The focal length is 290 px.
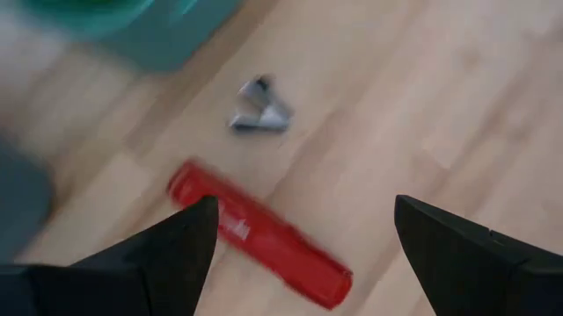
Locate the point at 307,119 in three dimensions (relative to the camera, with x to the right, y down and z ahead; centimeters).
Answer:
(2.3, -4.0, 28.2)

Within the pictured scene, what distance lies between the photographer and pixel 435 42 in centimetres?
30.3

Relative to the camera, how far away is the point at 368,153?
28.7 cm

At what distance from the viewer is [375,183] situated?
28.6 cm

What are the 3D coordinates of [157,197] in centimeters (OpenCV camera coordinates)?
(-11.7, 3.4, 26.1)

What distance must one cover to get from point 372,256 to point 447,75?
0.682 ft

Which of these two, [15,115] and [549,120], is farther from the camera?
[549,120]

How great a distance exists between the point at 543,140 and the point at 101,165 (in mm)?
456

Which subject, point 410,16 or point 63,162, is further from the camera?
point 410,16

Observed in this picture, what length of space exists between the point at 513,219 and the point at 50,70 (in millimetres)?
482

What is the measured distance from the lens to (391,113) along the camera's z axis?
0.960ft

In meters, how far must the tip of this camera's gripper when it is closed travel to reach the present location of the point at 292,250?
0.123

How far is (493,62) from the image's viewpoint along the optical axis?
12.20 inches

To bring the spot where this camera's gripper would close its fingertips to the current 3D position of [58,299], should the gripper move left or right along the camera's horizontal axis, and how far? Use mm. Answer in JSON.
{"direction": "left", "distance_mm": 41}

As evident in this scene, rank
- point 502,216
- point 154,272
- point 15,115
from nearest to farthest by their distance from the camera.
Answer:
point 154,272 < point 15,115 < point 502,216

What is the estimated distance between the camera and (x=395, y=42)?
29.8cm

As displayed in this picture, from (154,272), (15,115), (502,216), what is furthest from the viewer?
(502,216)

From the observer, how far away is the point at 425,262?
8.8 centimetres

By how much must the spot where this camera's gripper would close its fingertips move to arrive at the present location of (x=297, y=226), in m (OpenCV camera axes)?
(0.003, 0.044, 0.165)

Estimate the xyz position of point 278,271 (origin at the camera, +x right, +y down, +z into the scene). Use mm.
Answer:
(-4, 86, 220)

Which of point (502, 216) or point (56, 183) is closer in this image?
point (56, 183)

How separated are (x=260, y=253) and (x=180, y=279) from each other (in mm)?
145

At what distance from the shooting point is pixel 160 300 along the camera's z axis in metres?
0.066

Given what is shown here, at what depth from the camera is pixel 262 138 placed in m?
0.275

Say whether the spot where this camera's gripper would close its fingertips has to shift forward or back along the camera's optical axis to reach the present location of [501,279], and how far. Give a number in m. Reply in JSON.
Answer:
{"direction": "back", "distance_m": 0.048}

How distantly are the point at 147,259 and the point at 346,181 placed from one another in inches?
9.44

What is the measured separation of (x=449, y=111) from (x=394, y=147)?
0.244 ft
